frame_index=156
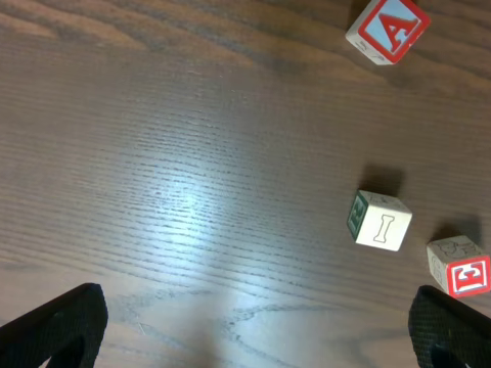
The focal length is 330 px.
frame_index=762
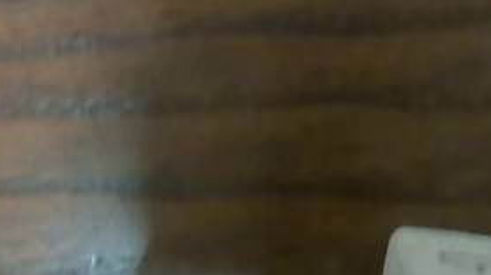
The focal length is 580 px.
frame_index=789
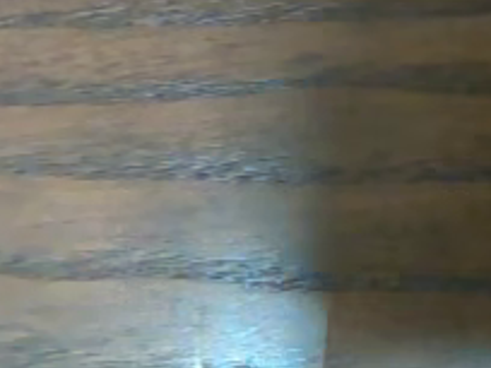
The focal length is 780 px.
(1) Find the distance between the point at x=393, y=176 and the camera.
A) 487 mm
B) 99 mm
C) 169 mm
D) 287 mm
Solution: B) 99 mm
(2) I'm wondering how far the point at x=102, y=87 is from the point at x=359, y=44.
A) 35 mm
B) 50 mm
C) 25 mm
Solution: A) 35 mm
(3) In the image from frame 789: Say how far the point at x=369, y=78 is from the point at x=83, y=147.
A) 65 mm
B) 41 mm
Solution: B) 41 mm
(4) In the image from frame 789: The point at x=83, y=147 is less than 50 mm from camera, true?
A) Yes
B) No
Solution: B) No
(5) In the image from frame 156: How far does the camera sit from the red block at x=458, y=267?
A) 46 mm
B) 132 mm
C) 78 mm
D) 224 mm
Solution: D) 224 mm
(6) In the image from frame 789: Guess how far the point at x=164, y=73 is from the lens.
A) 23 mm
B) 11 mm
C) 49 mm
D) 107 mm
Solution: D) 107 mm
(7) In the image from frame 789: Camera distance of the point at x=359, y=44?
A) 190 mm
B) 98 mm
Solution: B) 98 mm
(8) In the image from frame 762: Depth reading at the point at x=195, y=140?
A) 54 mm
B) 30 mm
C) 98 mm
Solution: C) 98 mm
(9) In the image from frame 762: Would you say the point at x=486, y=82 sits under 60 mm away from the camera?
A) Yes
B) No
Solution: B) No
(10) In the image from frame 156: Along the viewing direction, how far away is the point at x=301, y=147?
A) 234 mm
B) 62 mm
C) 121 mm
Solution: A) 234 mm
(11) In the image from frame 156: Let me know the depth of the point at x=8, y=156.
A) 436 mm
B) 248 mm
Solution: B) 248 mm
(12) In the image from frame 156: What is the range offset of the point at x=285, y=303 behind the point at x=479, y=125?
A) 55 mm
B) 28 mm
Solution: A) 55 mm
